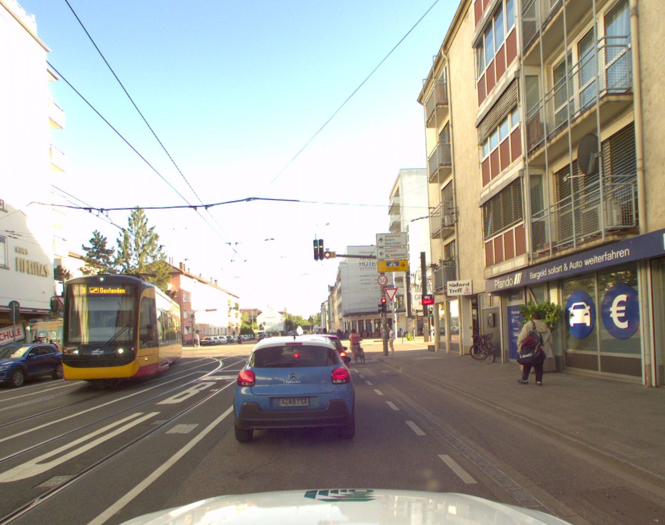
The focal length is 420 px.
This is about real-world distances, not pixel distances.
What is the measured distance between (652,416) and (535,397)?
2136mm

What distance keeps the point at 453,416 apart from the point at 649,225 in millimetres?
5392

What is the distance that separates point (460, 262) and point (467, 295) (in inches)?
62.8

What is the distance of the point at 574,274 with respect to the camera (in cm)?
1130

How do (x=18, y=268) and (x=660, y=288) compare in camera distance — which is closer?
(x=660, y=288)

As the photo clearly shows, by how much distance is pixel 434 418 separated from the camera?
23.1 ft

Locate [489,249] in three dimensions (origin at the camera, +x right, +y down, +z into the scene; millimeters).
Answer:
(5305, -372, 14522)

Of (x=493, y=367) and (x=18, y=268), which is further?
(x=18, y=268)

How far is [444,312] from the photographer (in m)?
21.1

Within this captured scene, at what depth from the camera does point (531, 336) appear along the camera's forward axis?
8.95 m

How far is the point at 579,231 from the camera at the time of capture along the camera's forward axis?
35.1 feet

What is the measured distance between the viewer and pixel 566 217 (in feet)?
33.3

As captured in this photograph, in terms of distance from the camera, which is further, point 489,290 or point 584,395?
point 489,290

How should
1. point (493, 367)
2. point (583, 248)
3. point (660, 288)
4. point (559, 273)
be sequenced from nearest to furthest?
point (660, 288) → point (583, 248) → point (559, 273) → point (493, 367)

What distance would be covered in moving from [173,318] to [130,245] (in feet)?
143

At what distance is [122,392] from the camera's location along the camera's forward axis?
11.4 m

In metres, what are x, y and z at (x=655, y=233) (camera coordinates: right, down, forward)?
(5.70, -0.46, 7.61)

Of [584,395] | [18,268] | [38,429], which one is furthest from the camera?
[18,268]

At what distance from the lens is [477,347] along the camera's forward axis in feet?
52.5

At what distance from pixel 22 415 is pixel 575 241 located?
41.0 feet

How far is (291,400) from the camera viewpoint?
17.7 ft

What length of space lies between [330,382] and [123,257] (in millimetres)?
63801

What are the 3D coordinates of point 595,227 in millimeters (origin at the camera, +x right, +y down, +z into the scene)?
(5655, -693, 9307)
